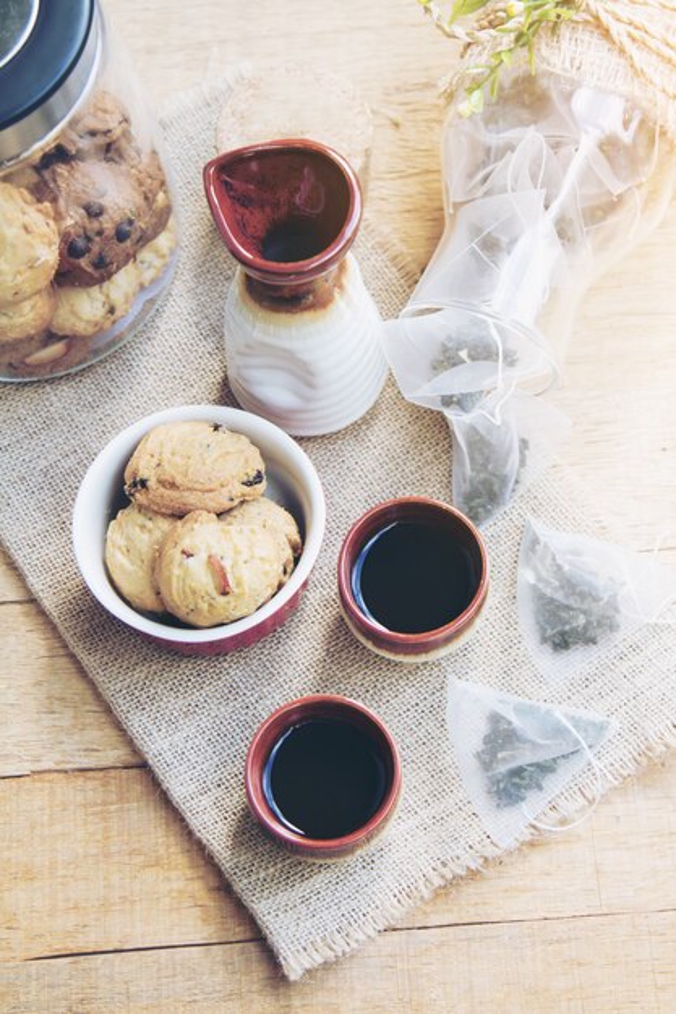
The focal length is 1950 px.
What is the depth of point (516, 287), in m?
0.806
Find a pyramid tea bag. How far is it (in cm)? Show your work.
Position in the image: (517, 754)
Endpoints: (448, 729), (597, 781)
Size in pixels = sqrt((597 - 448)^2 + (781 - 729)^2) = 158 px
Actual size: about 6.4 cm
Depth = focal length * actual size / size in pixels = 1950 * 6.4 / 158 = 79.0 cm
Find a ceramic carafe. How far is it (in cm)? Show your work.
Position in the image: (295, 285)
Endpoints: (273, 143), (318, 431)
Size in pixels = sqrt((318 - 273)^2 + (431 - 143)^2) = 291 px
Actual size: about 11.8 cm
Depth = focal length * actual size / size in pixels = 1950 * 11.8 / 291 = 79.1 cm
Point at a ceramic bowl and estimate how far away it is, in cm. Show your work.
Position in the image: (281, 489)
Endpoints: (77, 554), (323, 499)
Size in pixels = sqrt((323 - 77)^2 + (554 - 499)^2) = 252 px
Actual size: about 10.2 cm
Depth = focal length * actual size / size in pixels = 1950 * 10.2 / 252 = 78.9 cm
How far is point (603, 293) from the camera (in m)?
0.868
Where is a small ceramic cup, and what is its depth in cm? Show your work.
Position in the image: (428, 637)
Endpoints: (401, 661), (422, 498)
Size in pixels = sqrt((422 - 401)^2 + (661 - 498)^2) = 164 px
Actual size: about 6.6 cm
Depth = focal length * actual size / size in pixels = 1950 * 6.6 / 164 = 78.5 cm
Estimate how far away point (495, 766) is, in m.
0.795
